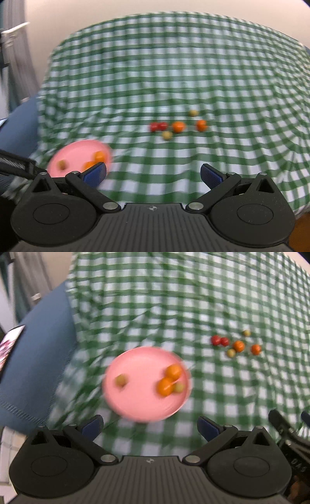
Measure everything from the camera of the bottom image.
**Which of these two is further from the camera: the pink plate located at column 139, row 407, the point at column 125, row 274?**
the point at column 125, row 274

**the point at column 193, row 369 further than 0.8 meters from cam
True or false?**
false

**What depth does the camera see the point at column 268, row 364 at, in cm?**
around 38.9 centimeters

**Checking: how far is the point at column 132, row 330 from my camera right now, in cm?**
around 44.1 centimeters

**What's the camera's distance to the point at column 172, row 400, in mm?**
around 323 millimeters

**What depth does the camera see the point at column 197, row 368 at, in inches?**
around 14.8 inches

